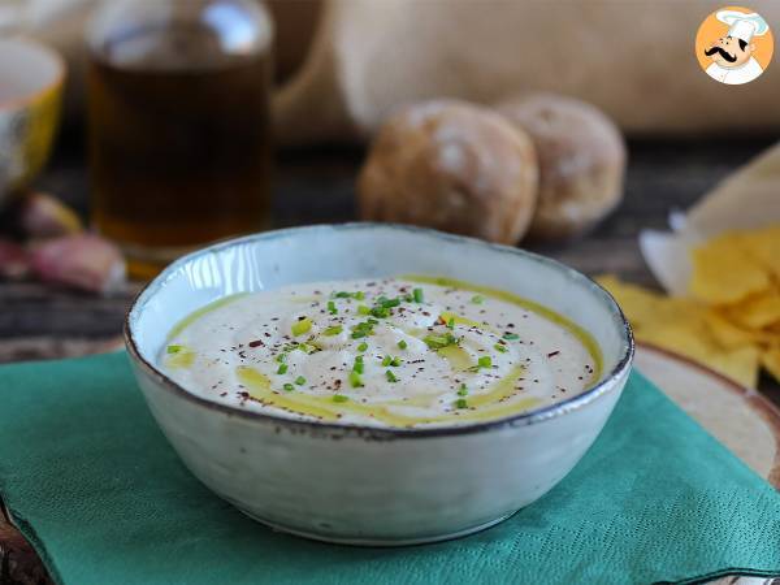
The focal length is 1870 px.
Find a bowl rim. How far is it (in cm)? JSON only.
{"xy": [380, 429], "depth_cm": 50.1}
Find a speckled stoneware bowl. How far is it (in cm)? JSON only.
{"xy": [375, 458], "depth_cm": 50.4}
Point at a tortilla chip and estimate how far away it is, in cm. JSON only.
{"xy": [689, 330], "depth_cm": 73.2}
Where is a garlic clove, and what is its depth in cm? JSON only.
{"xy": [81, 263], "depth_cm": 78.2}
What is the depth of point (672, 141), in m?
0.98
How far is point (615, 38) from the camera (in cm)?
91.7
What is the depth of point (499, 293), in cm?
61.8
